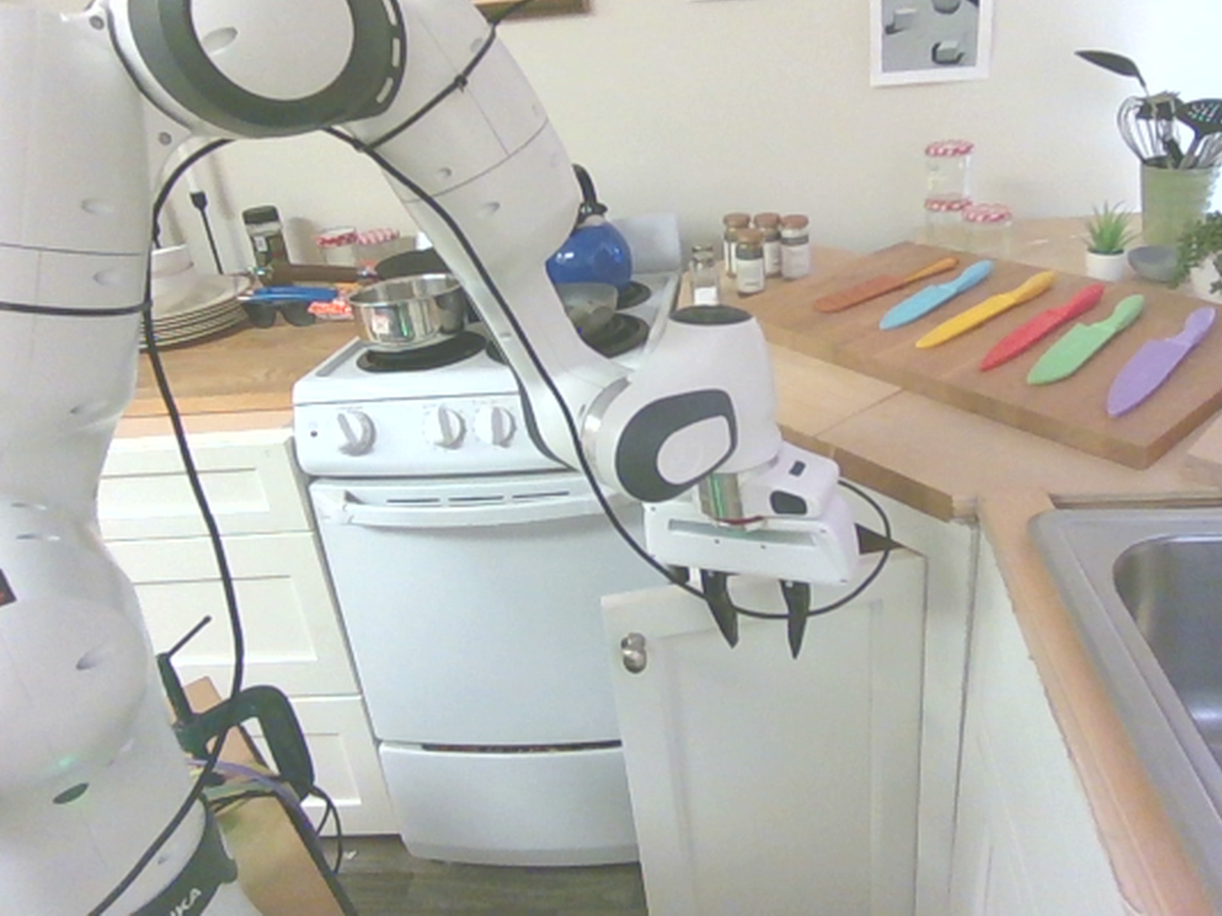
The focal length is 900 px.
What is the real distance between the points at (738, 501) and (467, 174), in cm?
36.8
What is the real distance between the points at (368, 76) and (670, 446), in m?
0.339
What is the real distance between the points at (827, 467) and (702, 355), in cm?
16.2
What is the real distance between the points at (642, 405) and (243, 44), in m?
0.363
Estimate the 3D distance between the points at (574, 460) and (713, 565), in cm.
19.9
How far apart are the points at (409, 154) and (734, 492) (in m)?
0.385
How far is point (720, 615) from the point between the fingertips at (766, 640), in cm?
5.2
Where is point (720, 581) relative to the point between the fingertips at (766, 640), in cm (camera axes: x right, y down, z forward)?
-4.5, -6.3, -2.3
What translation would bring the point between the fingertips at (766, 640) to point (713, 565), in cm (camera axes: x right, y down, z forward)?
-5.2, -8.0, -2.8
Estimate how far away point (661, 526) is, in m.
0.843
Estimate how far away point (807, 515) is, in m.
0.757
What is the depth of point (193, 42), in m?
0.387
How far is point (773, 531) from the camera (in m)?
0.793
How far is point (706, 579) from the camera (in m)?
0.857
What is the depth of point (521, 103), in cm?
53.8
